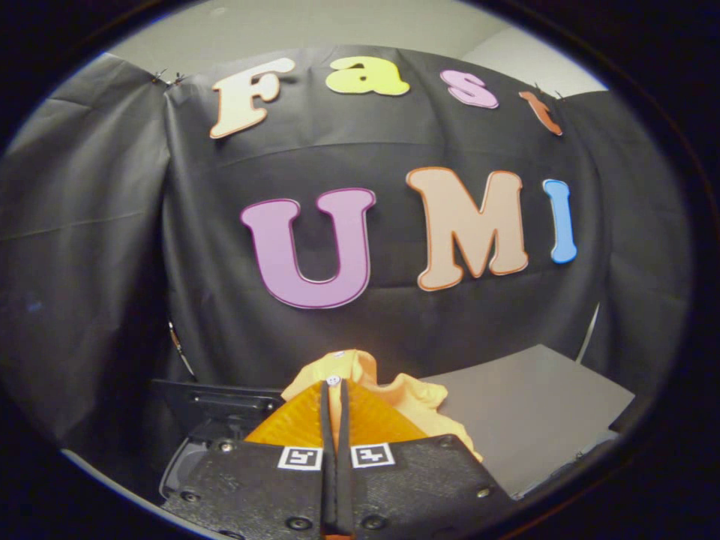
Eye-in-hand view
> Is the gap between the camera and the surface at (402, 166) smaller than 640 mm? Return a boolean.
true
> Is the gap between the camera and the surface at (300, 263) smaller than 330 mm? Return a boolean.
false
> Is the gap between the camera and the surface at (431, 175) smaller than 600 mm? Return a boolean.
true
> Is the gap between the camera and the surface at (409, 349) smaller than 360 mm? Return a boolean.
false
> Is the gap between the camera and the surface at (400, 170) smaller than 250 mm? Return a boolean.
false
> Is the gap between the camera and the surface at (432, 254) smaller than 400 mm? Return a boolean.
false
